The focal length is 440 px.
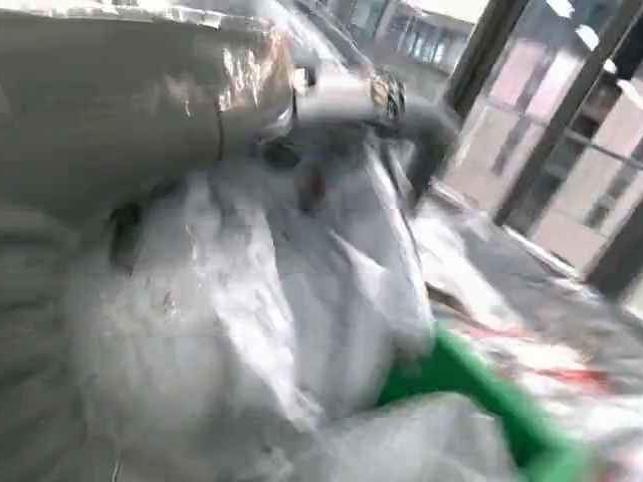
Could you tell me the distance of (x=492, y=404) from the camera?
10.24 inches

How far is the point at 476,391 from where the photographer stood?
0.27 meters

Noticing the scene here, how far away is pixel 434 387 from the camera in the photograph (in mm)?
287

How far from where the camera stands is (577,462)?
22.6cm
